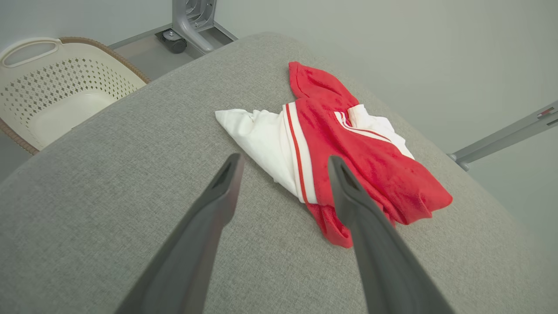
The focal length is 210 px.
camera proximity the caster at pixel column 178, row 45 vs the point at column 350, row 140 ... the point at column 350, row 140
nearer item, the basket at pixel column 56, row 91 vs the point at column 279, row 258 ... the point at column 279, row 258
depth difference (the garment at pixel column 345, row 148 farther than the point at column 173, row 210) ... 3.2 cm
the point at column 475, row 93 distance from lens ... 50.5 cm
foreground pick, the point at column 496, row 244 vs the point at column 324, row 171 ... the point at column 324, row 171
